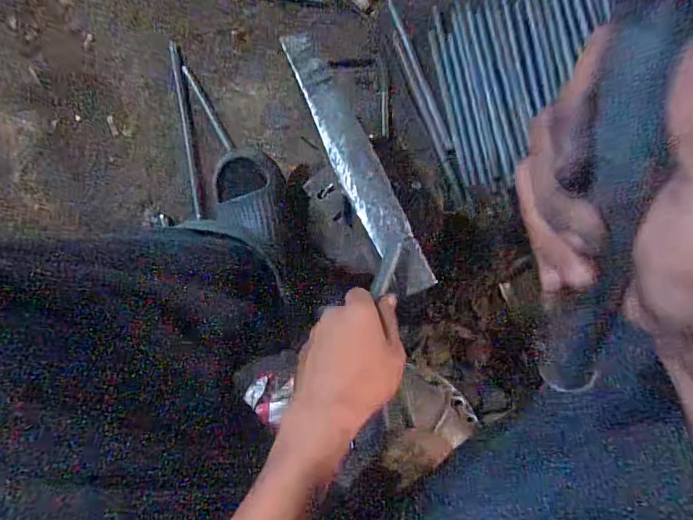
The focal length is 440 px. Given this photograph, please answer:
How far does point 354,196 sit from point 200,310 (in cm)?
20.1

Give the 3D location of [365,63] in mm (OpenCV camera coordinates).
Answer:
(20, -204, 458)

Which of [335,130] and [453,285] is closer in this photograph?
[453,285]

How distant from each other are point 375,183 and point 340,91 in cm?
10.7

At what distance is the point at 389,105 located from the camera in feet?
1.487

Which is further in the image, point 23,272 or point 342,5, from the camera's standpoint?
point 342,5

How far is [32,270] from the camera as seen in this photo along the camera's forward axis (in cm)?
36.2

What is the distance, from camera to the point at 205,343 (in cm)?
45.0

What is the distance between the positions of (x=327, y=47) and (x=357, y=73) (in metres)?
0.042

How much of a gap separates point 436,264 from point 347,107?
0.615ft

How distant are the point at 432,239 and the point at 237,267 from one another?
0.225m

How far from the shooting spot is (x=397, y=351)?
0.350m

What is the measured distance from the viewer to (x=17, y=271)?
13.83 inches

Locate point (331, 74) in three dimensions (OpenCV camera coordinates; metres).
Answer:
(-0.015, -0.194, 0.462)

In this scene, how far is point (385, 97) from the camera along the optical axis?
0.454 m

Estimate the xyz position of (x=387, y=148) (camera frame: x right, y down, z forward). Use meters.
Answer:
(0.043, -0.115, 0.457)

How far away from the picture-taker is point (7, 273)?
13.51 inches

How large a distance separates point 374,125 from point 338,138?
4.0cm

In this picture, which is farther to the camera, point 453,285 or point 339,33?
point 339,33

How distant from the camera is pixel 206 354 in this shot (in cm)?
44.6

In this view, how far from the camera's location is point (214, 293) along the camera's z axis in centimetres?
48.1
